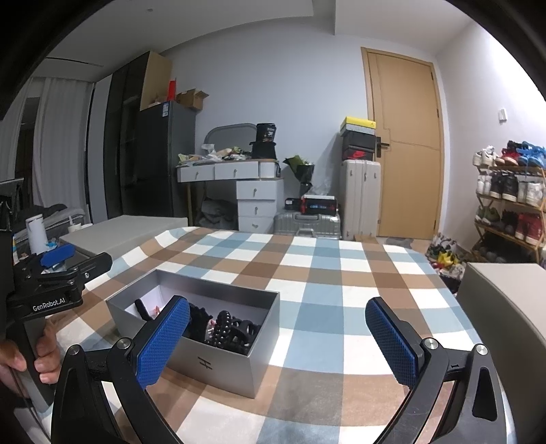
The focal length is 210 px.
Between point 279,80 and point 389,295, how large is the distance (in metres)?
2.241

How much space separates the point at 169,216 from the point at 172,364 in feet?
6.462

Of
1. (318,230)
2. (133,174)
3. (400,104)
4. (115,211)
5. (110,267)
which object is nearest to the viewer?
(110,267)

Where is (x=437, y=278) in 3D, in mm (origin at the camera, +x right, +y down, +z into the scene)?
(330, 86, 340)

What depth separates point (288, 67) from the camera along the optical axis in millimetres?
1674

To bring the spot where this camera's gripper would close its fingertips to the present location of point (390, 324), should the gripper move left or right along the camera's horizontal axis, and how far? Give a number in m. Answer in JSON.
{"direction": "right", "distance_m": 0.048}

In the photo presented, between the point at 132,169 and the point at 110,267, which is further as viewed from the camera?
the point at 132,169

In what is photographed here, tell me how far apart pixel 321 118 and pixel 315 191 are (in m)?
0.810

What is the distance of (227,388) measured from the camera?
0.497 feet

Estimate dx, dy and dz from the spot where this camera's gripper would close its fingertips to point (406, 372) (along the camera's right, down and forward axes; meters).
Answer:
(0.047, 0.015, -0.073)

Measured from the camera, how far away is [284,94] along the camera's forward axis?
1.782m

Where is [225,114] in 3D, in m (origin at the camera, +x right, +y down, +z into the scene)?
(-0.572, -1.318, 1.944)

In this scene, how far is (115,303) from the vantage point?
0.180 meters

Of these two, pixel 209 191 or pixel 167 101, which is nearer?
pixel 167 101

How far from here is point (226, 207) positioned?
6.516 feet

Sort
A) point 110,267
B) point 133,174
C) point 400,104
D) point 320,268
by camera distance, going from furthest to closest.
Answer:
point 133,174
point 400,104
point 320,268
point 110,267

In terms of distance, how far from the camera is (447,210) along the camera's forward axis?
172.9cm

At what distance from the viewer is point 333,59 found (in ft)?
5.131

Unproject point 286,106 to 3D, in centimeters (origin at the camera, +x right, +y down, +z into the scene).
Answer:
(8.0, -130.3, 182.0)

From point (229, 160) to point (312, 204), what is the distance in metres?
0.845

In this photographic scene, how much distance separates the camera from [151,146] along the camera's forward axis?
1.678 metres

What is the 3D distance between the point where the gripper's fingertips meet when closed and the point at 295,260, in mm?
329

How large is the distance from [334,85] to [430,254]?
1.806m

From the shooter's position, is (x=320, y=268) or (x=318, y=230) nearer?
(x=320, y=268)

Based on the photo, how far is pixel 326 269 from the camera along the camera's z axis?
1.348ft

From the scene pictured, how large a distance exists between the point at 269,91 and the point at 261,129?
673mm

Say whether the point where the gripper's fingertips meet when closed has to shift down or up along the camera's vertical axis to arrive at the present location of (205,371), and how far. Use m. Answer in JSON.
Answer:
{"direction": "down", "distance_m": 0.082}
